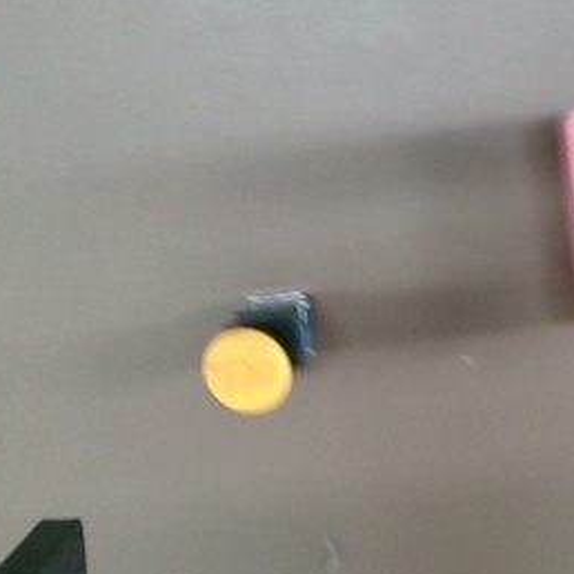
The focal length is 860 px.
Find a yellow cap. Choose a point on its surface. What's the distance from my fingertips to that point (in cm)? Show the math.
Where the fingertips would meet: at (347, 548), depth ~ 16.4 cm
Yellow cap: at (248, 370), depth ~ 39.2 cm
Ahead = object depth - fingertip depth = 39.2 - 16.4 = 22.8 cm
Right of the fingertips ~ -6.0 cm
Down from the fingertips ~ 0.2 cm
Straight-line distance = sqrt(ahead**2 + right**2 + down**2) = sqrt(22.8**2 + (-6.0)**2 + 0.2**2) = 23.6 cm
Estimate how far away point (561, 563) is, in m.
0.49
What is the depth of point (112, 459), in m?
0.48
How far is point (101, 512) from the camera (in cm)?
48.6
